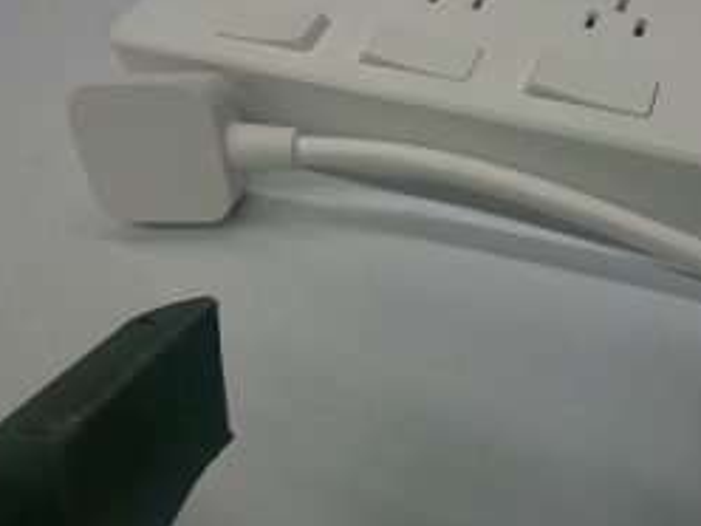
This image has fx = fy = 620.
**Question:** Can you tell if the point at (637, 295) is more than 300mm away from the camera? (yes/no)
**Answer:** no

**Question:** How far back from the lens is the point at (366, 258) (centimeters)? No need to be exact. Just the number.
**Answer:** 15

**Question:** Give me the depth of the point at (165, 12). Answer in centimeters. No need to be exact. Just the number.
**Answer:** 19

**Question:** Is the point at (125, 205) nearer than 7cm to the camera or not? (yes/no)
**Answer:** no

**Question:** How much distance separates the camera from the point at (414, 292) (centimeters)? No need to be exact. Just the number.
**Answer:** 14

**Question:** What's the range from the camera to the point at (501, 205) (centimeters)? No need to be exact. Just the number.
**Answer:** 16

